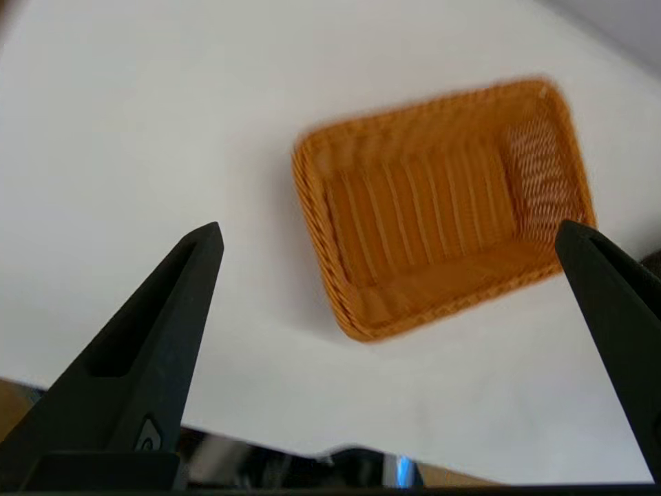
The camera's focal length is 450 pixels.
**How far back from the lens is the surface at (500, 183) (centimetres)? Answer in a sentence.**
The depth of the surface at (500, 183) is 49.9 cm.

**How far back from the lens is the surface at (452, 254) (centimetres)? Answer in a sentence.**
The depth of the surface at (452, 254) is 48.6 cm.

**How far back from the lens is the surface at (324, 306) (centimetres)? Answer in a sentence.**
The depth of the surface at (324, 306) is 46.4 cm.

**How far back from the lens is the surface at (584, 377) (centimetres)? Answer in a sentence.**
The depth of the surface at (584, 377) is 54.3 cm.

